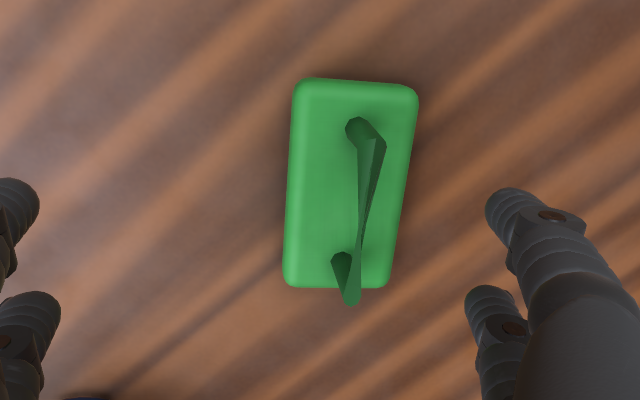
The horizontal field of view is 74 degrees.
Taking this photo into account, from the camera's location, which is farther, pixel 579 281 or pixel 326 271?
pixel 326 271

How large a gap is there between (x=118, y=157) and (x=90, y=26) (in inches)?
2.40

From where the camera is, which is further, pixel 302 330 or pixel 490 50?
pixel 302 330

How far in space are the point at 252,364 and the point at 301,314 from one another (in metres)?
0.048

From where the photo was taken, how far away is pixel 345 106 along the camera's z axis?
0.191m

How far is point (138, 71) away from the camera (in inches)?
7.82

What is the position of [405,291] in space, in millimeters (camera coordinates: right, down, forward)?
(53, 57, 262)

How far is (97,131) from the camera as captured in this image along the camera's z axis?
0.207m

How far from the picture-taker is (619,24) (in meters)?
0.215

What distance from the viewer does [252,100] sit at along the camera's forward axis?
209 mm

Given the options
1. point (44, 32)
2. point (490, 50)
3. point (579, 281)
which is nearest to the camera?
point (579, 281)

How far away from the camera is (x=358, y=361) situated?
279mm

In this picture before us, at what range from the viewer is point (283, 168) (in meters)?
0.224

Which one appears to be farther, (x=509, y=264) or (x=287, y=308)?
(x=287, y=308)

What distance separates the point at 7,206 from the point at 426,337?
244mm

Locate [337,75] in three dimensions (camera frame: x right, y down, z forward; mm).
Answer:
(9, -62, 209)

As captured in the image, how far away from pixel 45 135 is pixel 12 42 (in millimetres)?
42

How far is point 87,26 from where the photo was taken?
18.9 centimetres

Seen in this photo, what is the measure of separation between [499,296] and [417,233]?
10.8cm

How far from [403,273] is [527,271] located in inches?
6.54

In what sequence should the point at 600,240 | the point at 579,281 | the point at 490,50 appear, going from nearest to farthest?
the point at 579,281, the point at 490,50, the point at 600,240

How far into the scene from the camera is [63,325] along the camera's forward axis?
24.5 centimetres

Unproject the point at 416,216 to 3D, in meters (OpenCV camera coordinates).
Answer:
(0.055, 0.009, 0.244)
